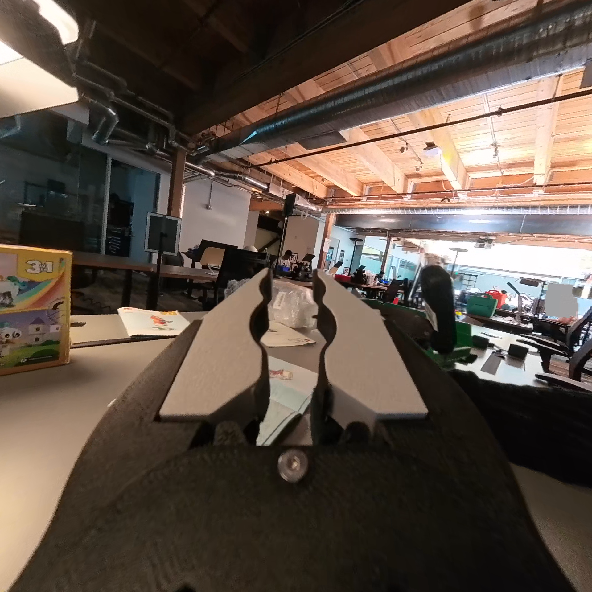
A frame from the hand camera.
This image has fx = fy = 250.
Looking at the point at <348, 75> and the dark sleeve near <528, 426>, what sits nearer the lens is the dark sleeve near <528, 426>.
Between the point at <344, 392> and the point at <170, 218>, the one that lies farther from the camera is the point at <170, 218>.
Comparing how far the point at <256, 123> and the point at <48, 501> are from the camera, the farther is the point at <256, 123>.
As far as I can tell, the point at <564, 373> is 2.9 meters from the camera.
The depth of the point at <162, 223> is 2.0 meters.
The dark sleeve near <528, 426> and the point at <256, 123> sit about 4.2 meters from each other.
The estimated distance from the point at <344, 392> to the point at <170, 218> is 2.2 meters.
The distance from the point at <162, 223> to the point at <348, 75> is 3.1 meters.
